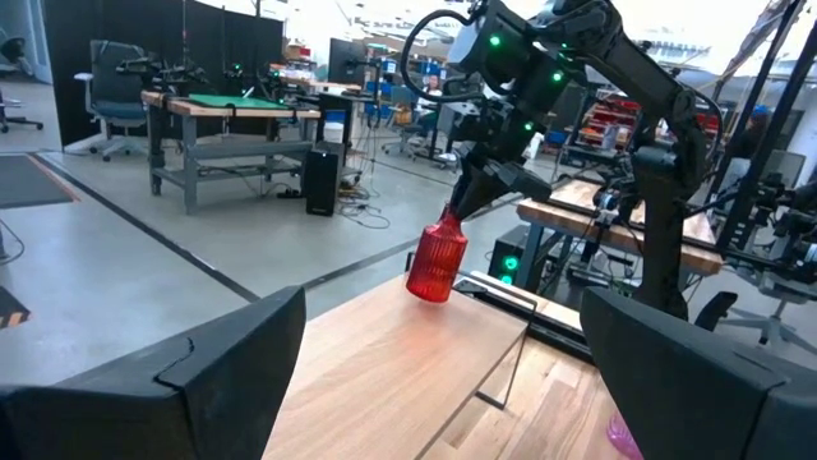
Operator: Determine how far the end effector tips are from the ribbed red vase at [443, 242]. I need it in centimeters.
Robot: Around 41.4 centimeters.
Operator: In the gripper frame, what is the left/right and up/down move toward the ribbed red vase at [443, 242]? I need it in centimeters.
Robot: 2.9 centimeters right; 13.3 centimeters down.
